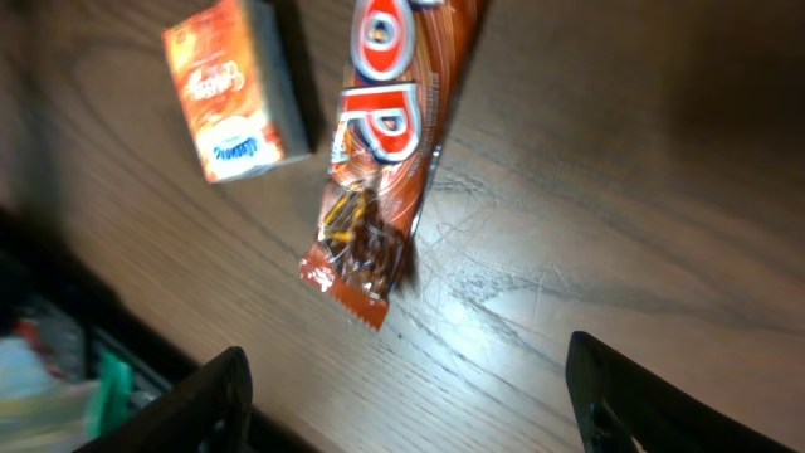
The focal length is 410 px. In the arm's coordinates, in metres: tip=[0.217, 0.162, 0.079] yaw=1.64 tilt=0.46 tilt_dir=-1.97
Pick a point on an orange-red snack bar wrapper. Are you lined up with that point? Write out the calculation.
Orange-red snack bar wrapper: pixel (411, 35)
Going straight down, the gripper lands at: (488, 261)
Offset right in the image: about -0.029 m
Offset up in the image: about 0.090 m
Image right, in the arm's axes = (cos(yaw), sin(yaw)) = (cos(1.64), sin(1.64)) = (-0.069, 0.998)
Image up, in the arm's axes = (-sin(yaw), cos(yaw)) = (-0.998, -0.069)
Move = offset right * image right + offset up * image up = -0.029 * (-0.069, 0.998) + 0.090 * (-0.998, -0.069) = (-0.088, -0.035) m
New position = tip + move = (0.217, 0.162) + (-0.088, -0.035) = (0.129, 0.127) m
Length of the move = sqrt((-0.088)^2 + (-0.035)^2) = 0.095 m
Lined up (within 0.02 m)? 0.095 >= 0.02, so no
